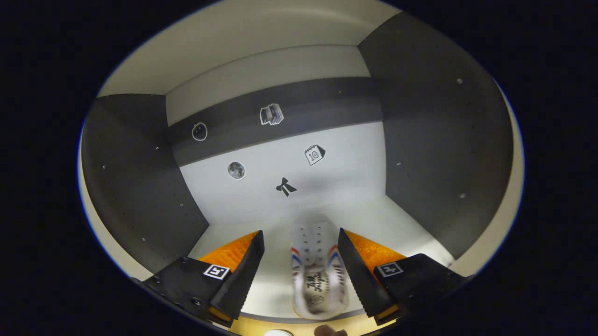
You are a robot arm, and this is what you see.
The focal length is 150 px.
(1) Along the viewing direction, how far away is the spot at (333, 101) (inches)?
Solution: 10.3 in
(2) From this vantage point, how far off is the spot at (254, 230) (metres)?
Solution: 0.307 m
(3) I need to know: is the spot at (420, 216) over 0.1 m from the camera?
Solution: yes
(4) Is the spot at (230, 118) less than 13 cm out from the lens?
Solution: no
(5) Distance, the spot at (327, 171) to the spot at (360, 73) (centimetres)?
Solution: 26.4 cm
